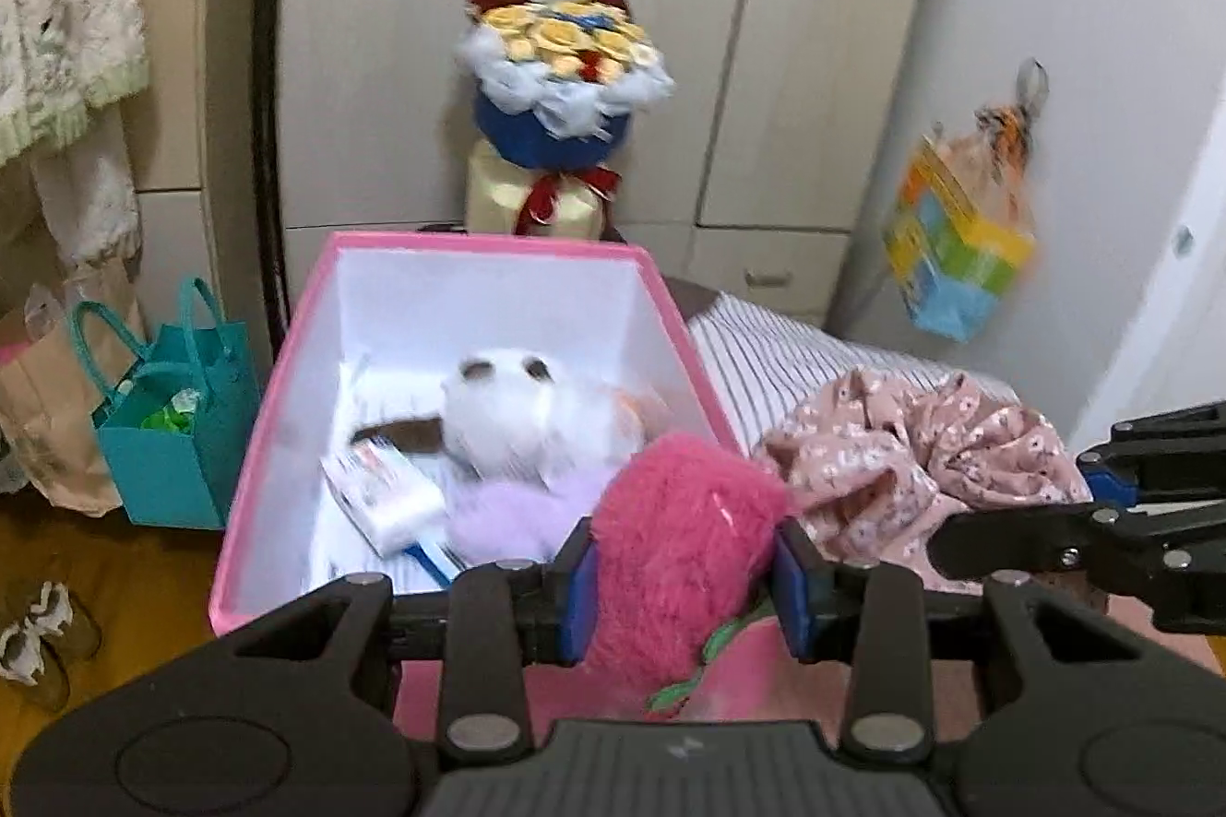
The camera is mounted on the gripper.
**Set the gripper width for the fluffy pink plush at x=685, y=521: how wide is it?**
3.4 cm

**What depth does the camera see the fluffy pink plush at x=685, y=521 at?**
13.1 cm

